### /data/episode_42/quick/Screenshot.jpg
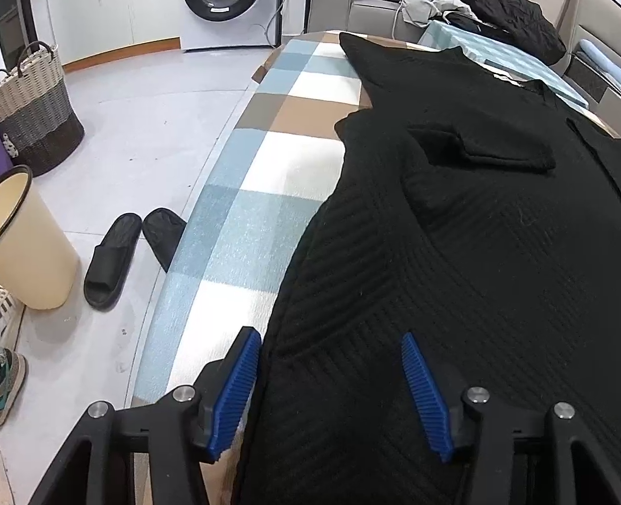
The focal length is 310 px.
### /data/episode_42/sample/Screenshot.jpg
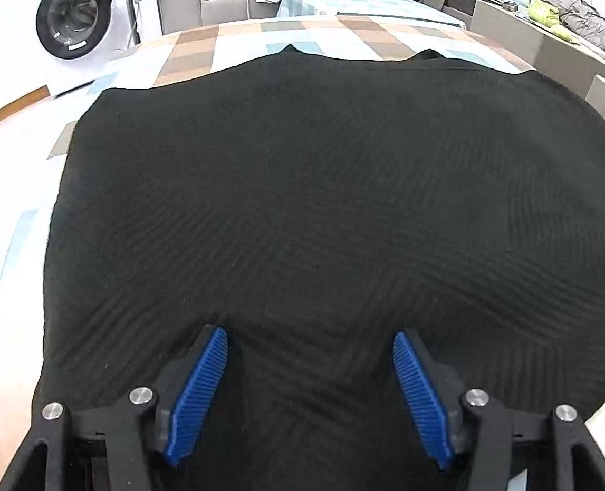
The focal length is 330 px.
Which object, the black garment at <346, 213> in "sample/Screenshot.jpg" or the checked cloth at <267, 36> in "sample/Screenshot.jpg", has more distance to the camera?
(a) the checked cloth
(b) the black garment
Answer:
a
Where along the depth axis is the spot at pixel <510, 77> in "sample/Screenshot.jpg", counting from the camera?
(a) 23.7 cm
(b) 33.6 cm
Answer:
b
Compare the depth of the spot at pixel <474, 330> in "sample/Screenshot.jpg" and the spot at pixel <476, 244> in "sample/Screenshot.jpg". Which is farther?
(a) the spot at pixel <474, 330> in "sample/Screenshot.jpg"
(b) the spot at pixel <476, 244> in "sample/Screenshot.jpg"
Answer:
b
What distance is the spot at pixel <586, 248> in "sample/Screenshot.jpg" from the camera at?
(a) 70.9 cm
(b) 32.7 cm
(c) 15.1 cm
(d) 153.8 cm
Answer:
c
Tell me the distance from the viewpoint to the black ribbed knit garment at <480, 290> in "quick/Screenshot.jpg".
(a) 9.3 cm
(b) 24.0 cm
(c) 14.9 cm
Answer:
c
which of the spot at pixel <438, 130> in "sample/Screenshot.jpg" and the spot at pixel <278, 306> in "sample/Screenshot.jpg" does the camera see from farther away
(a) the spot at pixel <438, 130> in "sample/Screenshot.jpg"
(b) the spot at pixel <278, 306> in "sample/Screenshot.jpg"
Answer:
a
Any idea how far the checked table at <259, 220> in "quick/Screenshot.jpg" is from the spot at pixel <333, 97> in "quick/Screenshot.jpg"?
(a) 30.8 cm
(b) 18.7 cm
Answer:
b
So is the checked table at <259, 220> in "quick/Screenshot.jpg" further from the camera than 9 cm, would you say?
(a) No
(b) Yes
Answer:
b
